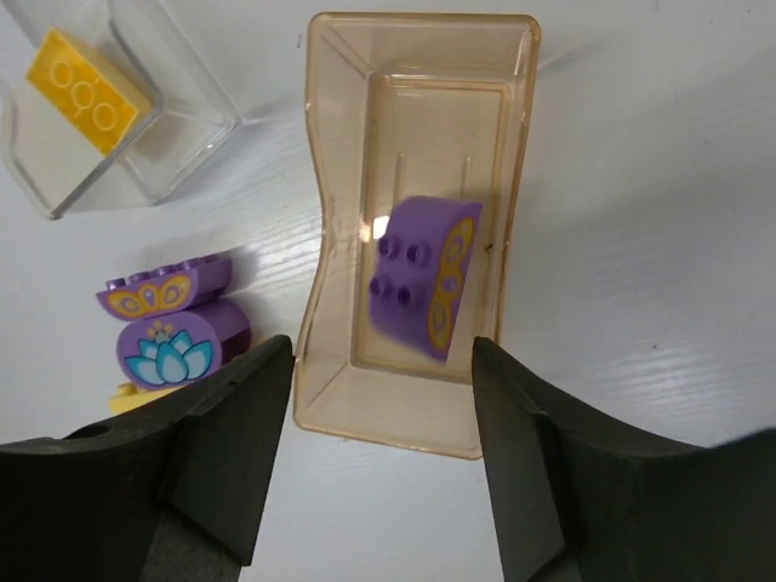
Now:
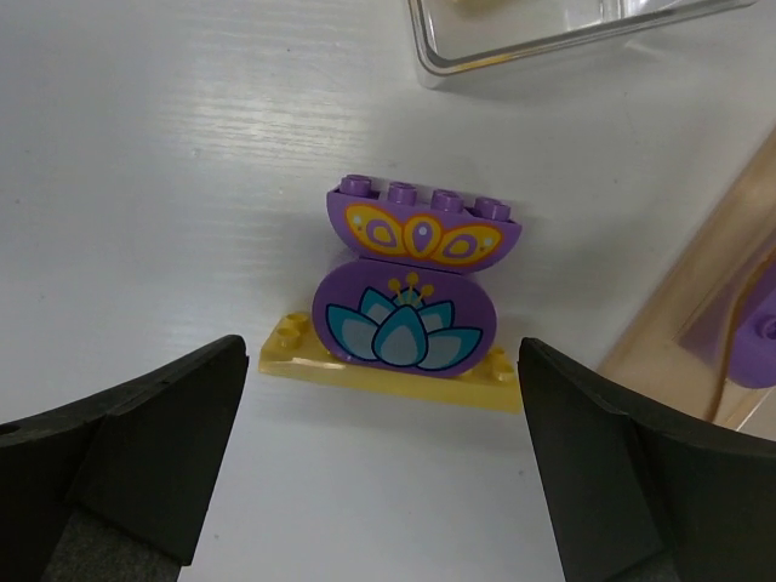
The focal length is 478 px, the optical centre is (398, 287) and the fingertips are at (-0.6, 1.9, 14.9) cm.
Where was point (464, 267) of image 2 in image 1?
[180, 305]
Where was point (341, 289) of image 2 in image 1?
[127, 345]
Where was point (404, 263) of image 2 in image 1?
[149, 317]
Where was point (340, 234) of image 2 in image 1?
[111, 314]
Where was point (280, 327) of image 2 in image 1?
[120, 384]
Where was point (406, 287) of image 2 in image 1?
[157, 330]
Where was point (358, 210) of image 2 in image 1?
[113, 296]
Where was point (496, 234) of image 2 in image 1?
[186, 278]
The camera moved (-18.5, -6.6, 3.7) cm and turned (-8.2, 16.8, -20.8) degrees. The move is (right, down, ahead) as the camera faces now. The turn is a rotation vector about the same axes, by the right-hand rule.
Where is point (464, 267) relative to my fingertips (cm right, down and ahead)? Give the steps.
Same point in image 1: (180, 305)
Lens distortion: small
With the camera's turn undone = (180, 305) rotated by (8.2, -16.8, 20.8) degrees = (-1, 108)
Disparity in x = -1 - 464 = -465 px
Pixels from centre = -1 - 398 = -399 px
Depth = (focal length × move right - pixels from centre × move ahead) / disparity = (478 × (-18.5) - (-399) × 3.7) / (-465) = (-8843 - (-1476.3)) / (-465) = -7366.7 / (-465) = 15.8 cm
Right of the camera = (x - centre x) × depth / focal length = (464 - 398) × 15.8 / 478 = 2.2 cm
Down from the camera = (y - centre y) × depth / focal length = (267 - 287) × 15.8 / 478 = -0.7 cm
From the fingertips = (right, down, depth) - fingertips = (2.2, -0.7, 15.8) - (-0.6, 1.9, 14.9) = (2.8, -2.6, 0.9) cm
If I closed now, would that point be between the fingertips? no
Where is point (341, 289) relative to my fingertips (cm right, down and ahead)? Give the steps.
Same point in image 1: (127, 345)
Lens distortion: small
With the camera's turn undone = (127, 345) rotated by (8.2, -16.8, 20.8) degrees = (-94, 126)
Disparity in x = -94 - 341 = -435 px
Pixels from centre = -94 - 398 = -492 px
Depth = (focal length × move right - pixels from centre × move ahead) / disparity = (478 × (-18.5) - (-492) × 3.7) / (-435) = (-8843 - (-1820.4)) / (-435) = -7022.6 / (-435) = 16.1 cm
Right of the camera = (x - centre x) × depth / focal length = (341 - 398) × 16.1 / 478 = -1.9 cm
Down from the camera = (y - centre y) × depth / focal length = (289 - 287) × 16.1 / 478 = 0.1 cm
From the fingertips = (right, down, depth) - fingertips = (-1.9, 0.1, 16.1) - (-0.6, 1.9, 14.9) = (-1.3, -1.8, 1.2) cm
If I closed now, would that point be between the fingertips? no
